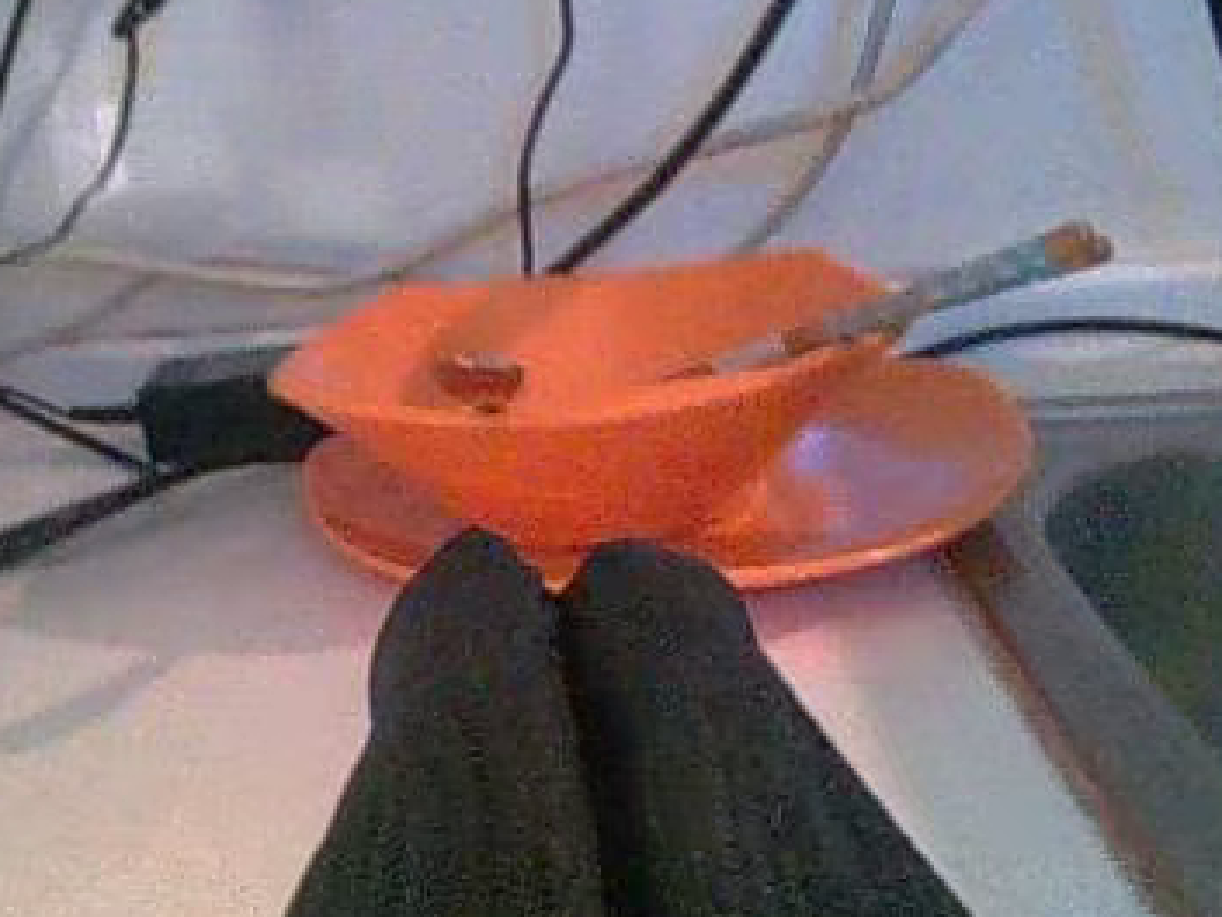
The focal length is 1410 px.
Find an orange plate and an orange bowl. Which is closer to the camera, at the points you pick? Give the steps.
Orange plate: pixel (914, 449), depth ≈ 44.3 cm
Orange bowl: pixel (609, 449), depth ≈ 35.5 cm
Compare the depths: 35.5 < 44.3
Answer: orange bowl
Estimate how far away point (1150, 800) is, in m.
0.277
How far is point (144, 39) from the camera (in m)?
0.567
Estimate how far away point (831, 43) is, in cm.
52.5
